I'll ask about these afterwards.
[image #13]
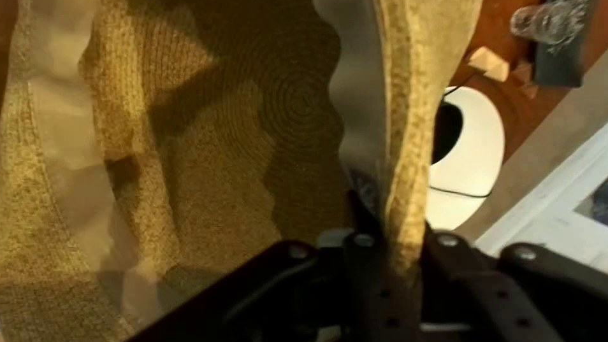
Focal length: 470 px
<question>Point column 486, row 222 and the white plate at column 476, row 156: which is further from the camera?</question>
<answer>Point column 486, row 222</answer>
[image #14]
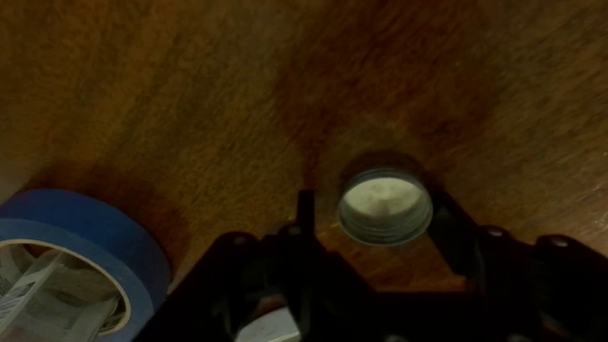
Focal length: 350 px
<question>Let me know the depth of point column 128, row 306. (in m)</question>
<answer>About 0.20 meters</answer>
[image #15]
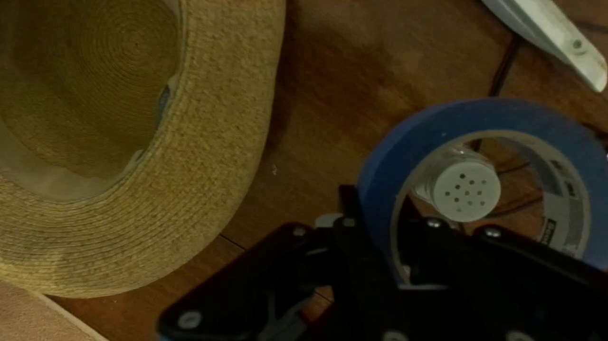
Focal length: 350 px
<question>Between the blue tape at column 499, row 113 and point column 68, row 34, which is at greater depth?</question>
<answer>Point column 68, row 34</answer>
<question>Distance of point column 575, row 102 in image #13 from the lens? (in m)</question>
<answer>About 2.01 meters</answer>
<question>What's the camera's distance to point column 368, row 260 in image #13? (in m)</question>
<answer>About 0.12 meters</answer>
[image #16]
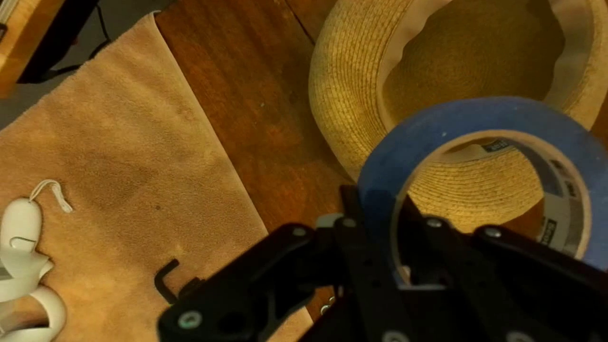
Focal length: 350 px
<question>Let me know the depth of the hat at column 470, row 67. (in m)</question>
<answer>About 0.41 meters</answer>
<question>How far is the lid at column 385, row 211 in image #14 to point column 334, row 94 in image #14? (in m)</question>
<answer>About 0.06 meters</answer>
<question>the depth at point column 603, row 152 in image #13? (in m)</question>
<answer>About 2.07 meters</answer>
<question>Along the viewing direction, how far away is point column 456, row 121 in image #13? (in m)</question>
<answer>About 0.67 meters</answer>
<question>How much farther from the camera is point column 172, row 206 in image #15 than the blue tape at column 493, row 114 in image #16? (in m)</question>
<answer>0.08 meters</answer>
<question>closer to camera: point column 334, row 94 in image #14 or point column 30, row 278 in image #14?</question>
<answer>Point column 334, row 94 in image #14</answer>
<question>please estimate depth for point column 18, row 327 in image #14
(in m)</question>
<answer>About 0.17 meters</answer>
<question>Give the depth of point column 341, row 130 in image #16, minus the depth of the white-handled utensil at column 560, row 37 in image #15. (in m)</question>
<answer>0.09 meters</answer>
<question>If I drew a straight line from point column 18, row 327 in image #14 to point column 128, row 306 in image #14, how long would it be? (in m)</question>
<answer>About 0.05 meters</answer>
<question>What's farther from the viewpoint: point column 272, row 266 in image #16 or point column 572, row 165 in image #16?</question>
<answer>Point column 572, row 165 in image #16</answer>
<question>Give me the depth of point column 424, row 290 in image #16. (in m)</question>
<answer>About 0.10 meters</answer>
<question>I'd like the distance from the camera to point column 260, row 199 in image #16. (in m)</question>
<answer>About 0.47 meters</answer>
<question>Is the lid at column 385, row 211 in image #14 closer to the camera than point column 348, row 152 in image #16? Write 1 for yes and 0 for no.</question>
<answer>1</answer>
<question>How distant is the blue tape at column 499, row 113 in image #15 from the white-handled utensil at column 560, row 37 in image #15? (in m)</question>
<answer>About 0.16 meters</answer>
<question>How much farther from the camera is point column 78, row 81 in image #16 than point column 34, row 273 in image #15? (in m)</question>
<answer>0.23 meters</answer>
